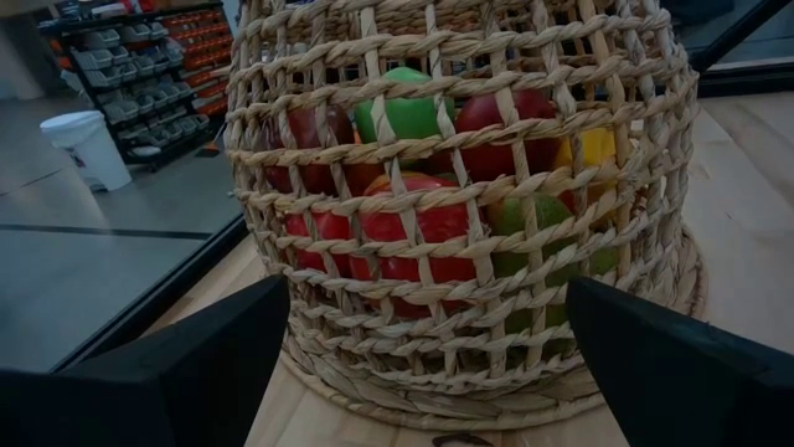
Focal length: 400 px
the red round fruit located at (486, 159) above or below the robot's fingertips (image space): above
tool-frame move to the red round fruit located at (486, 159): 2.8 cm to the right, 2.3 cm up, 8.1 cm forward
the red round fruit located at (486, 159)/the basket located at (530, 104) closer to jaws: the red round fruit
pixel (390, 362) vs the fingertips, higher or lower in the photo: lower
